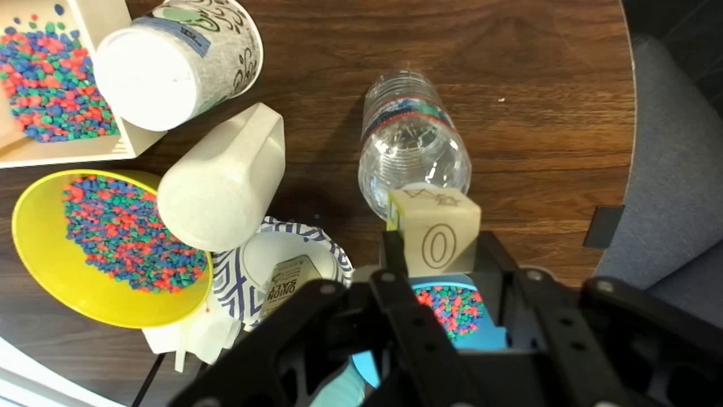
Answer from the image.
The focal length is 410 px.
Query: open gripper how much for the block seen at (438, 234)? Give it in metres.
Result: 0.030 m
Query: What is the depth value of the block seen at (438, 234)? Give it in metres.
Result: 0.158 m
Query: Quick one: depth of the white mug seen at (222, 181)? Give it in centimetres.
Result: 29.4 cm
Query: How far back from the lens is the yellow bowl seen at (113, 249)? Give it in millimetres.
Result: 427 mm
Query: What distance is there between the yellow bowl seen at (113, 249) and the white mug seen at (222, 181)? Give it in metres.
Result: 0.216 m
